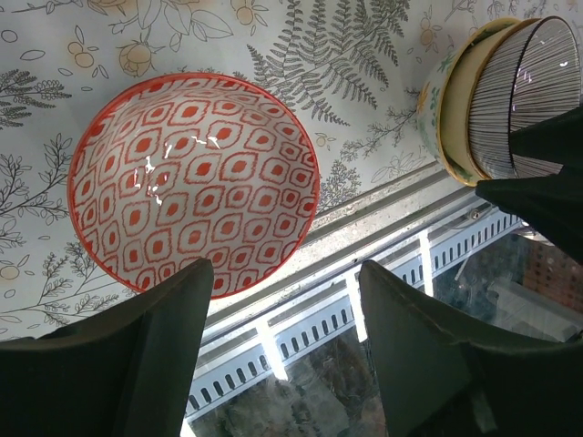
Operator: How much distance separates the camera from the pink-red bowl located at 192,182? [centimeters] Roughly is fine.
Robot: It's about 21 cm away.
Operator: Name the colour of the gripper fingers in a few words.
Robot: Black
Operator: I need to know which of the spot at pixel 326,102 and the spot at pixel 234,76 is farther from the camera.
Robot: That's the spot at pixel 326,102.
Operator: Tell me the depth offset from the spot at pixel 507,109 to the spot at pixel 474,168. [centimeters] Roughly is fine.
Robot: Roughly 4 cm farther from the camera.
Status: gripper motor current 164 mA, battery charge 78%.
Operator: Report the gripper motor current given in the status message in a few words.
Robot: 164 mA
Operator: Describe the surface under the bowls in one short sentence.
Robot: It is a pale surface printed with plants, leaves and fruit.
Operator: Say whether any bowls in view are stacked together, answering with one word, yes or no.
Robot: Yes
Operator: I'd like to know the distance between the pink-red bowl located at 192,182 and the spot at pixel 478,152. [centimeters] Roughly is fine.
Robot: That's roughly 19 cm.
